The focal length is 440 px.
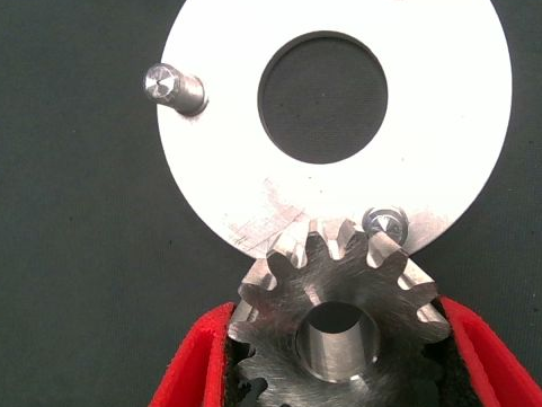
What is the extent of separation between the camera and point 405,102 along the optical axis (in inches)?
6.27

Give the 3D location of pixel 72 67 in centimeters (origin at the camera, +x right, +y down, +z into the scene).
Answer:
(-8.8, -6.1, 19.9)

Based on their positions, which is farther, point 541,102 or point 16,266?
point 16,266

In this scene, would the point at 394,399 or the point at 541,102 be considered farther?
the point at 541,102

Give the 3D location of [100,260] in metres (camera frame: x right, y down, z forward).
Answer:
(-0.077, 0.026, 0.200)

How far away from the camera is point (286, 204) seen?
172 millimetres

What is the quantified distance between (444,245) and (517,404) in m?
0.102

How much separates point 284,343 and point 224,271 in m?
0.109

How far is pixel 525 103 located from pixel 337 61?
0.072 meters

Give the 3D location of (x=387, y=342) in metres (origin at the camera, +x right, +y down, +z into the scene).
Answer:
(0.021, 0.025, 0.077)

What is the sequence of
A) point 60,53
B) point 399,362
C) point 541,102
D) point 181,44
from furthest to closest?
point 60,53
point 181,44
point 541,102
point 399,362

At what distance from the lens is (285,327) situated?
0.079m

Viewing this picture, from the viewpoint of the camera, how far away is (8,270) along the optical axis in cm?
21.3

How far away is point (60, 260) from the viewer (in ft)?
0.673

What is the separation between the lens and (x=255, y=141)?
0.174m

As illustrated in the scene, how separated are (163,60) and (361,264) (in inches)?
5.44

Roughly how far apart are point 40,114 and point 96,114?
0.029 metres

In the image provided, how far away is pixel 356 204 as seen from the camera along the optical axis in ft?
0.543

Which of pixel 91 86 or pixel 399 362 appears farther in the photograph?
pixel 91 86

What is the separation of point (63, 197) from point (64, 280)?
1.51 inches

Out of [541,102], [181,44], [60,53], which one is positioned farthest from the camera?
[60,53]

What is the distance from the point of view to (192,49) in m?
0.178

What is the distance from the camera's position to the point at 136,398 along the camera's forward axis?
199mm
